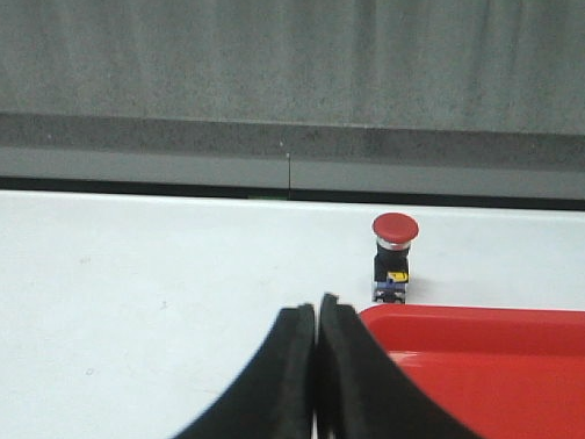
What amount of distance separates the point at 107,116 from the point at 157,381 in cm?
28.7

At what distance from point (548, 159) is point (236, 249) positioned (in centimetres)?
33.1

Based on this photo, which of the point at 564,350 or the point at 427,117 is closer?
the point at 564,350

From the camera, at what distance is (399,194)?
24.70 inches

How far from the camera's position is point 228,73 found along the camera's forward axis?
691mm

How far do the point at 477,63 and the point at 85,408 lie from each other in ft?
1.96

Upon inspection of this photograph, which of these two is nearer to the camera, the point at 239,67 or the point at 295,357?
the point at 295,357

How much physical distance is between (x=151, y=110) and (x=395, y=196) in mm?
277

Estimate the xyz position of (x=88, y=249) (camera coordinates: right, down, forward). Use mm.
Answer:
(-198, 29, 566)

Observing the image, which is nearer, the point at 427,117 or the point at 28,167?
the point at 427,117

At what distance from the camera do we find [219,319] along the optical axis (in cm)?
48.7

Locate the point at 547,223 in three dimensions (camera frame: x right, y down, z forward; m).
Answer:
(0.271, 0.004, 0.597)

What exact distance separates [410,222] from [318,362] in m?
0.38

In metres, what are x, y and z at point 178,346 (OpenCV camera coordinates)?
(-0.091, 0.102, 0.463)

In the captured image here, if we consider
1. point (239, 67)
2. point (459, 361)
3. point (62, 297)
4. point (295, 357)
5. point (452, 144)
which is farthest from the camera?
point (239, 67)

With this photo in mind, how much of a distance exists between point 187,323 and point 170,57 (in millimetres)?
394

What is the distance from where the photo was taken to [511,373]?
43.1cm

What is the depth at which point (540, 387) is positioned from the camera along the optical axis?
16.55 inches

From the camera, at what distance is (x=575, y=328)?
43.5 centimetres

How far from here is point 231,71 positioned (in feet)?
2.28

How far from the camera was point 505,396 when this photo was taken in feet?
1.36

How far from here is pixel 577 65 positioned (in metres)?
0.72

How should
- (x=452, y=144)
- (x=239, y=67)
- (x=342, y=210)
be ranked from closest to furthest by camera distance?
(x=452, y=144), (x=342, y=210), (x=239, y=67)
